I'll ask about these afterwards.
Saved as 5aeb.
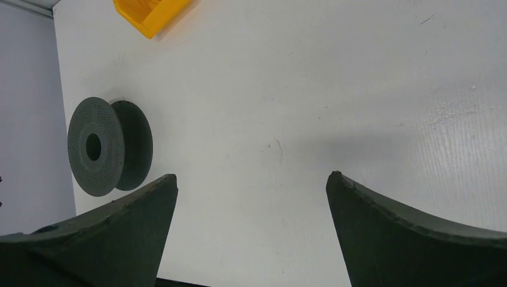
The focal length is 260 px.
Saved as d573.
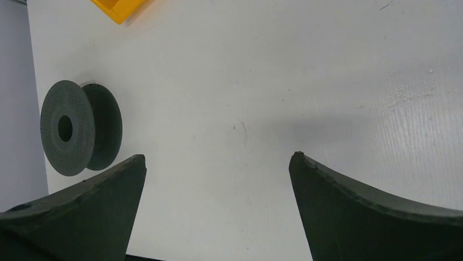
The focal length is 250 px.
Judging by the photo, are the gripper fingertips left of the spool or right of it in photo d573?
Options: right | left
right
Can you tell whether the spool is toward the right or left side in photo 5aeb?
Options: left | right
left
